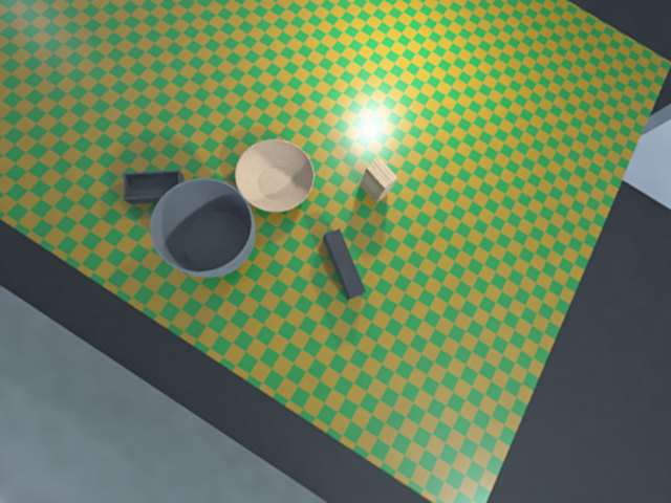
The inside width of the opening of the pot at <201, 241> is 5.6 in.
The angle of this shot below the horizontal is 76 deg.
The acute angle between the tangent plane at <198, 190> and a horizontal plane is 87 deg.
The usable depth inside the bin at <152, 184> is 0.8 in.
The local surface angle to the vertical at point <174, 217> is 9 deg.
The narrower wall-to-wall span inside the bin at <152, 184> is 1.7 in.
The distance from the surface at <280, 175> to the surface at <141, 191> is 9.8 in.
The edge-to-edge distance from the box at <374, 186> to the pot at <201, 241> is 8.3 in.
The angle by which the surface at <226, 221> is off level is 0 deg.
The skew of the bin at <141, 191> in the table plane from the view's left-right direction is 7 deg.
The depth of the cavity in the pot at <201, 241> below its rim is 4.0 in.
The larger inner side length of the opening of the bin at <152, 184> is 3.4 in.
